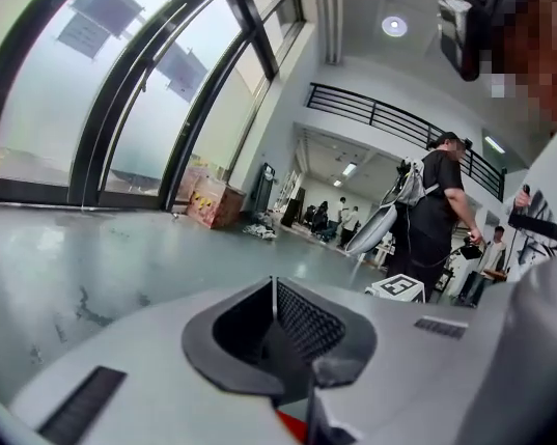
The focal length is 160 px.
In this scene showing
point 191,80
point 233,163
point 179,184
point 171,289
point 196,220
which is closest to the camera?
point 171,289

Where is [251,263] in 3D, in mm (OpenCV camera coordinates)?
(-221, 346, 1282)

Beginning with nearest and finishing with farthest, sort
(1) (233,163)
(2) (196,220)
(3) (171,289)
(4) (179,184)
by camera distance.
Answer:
(3) (171,289) → (4) (179,184) → (2) (196,220) → (1) (233,163)

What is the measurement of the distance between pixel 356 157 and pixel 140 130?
4723mm

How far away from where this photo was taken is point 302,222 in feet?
22.062

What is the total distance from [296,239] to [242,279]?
6.951ft

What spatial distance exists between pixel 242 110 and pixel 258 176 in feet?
3.614

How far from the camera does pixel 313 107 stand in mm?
3000

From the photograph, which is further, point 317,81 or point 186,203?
point 317,81

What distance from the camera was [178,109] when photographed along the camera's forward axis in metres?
1.035

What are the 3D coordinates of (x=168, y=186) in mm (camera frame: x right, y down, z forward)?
(-1104, -344, 1346)

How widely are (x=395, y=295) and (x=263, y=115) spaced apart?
8.349 ft

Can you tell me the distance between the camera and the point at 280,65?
1.890 m

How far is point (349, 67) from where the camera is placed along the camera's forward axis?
105.72 inches

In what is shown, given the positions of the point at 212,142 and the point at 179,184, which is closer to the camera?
the point at 179,184

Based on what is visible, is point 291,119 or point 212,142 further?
point 291,119

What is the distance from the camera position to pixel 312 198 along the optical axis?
258.68 inches

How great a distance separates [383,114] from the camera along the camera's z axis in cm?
269.7

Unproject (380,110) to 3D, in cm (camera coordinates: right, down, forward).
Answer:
(236.2, -248.6, 269.0)

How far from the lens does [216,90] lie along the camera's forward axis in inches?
47.24

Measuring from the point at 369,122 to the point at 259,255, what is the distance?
3.547m

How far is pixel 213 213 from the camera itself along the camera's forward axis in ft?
5.168

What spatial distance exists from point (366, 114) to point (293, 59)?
201.2cm
